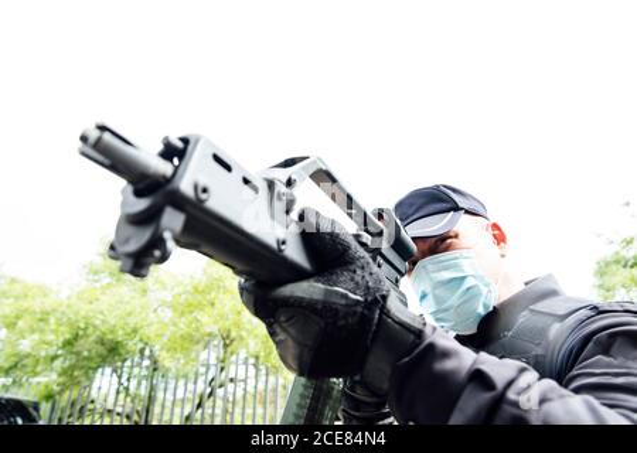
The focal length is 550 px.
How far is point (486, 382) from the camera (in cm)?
51.2
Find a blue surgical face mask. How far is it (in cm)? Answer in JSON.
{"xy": [453, 290], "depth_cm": 96.5}
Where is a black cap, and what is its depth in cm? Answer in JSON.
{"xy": [436, 210], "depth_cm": 98.6}
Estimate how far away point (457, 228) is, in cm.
100.7
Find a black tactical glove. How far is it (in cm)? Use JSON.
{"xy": [336, 312], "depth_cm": 52.8}
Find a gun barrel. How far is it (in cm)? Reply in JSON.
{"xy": [123, 157], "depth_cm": 44.6}
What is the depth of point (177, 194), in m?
0.451
